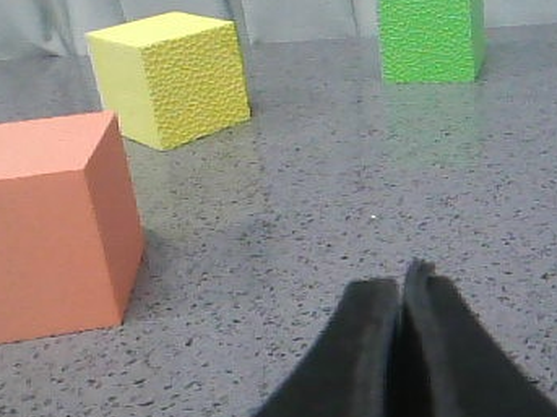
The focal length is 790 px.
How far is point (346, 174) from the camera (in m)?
0.391
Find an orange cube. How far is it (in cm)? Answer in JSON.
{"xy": [18, 214], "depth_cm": 26.4}
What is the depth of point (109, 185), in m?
0.292
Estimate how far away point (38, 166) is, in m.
0.266
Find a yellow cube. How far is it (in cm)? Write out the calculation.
Pixel: (171, 68)
Endpoints: (100, 97), (242, 62)
Size in pixels = sqrt((242 - 100)^2 + (97 - 62)^2) = 146 px
Actual size ≈ 8.4 cm
Distance from the camera = focal length * actual size / size in pixels = 790 * 8.4 / 146 = 45.5 cm
